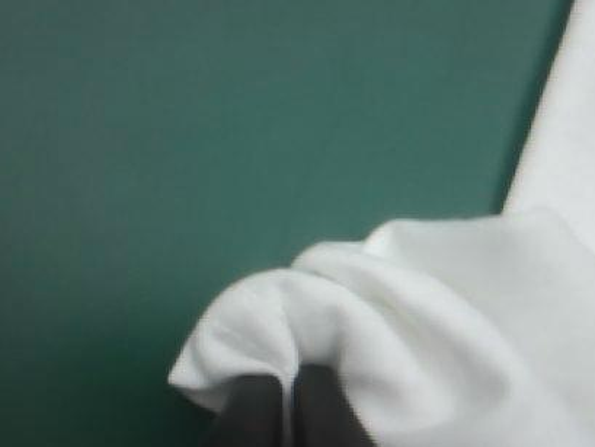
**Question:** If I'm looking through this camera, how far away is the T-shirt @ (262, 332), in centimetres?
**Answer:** 11.4

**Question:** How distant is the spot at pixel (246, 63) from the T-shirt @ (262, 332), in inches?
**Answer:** 1.8

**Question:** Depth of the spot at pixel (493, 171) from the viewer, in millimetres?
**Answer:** 129

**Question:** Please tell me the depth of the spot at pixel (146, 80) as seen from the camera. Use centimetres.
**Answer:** 12.3

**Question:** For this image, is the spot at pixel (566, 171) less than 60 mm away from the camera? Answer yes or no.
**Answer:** No.

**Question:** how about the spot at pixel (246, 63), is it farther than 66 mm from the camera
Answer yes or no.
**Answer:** Yes.

